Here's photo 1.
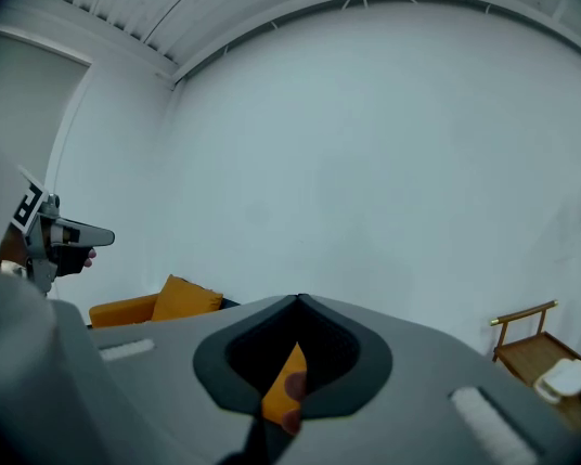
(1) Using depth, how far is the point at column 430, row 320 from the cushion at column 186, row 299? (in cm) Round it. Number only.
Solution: 116
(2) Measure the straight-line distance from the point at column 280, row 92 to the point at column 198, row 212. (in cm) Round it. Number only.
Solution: 96
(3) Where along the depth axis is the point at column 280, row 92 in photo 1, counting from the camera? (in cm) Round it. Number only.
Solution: 82
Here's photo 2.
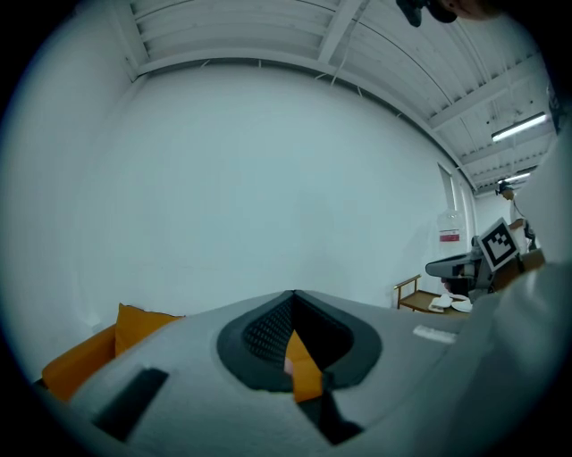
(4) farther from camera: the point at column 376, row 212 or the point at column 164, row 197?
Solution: point at column 376, row 212
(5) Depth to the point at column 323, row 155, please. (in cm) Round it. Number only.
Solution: 90
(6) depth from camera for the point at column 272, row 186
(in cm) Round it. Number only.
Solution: 77
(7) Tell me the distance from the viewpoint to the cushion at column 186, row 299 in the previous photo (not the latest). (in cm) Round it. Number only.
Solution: 79
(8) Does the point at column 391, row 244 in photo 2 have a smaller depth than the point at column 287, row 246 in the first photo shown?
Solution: no
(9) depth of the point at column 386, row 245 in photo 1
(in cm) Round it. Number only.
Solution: 59
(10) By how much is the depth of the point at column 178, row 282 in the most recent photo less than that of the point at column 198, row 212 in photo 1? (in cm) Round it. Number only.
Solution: 50
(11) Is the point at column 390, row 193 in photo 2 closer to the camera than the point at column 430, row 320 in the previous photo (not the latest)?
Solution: no
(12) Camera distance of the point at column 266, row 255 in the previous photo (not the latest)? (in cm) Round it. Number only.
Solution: 80
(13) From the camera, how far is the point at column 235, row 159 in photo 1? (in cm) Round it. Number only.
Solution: 94
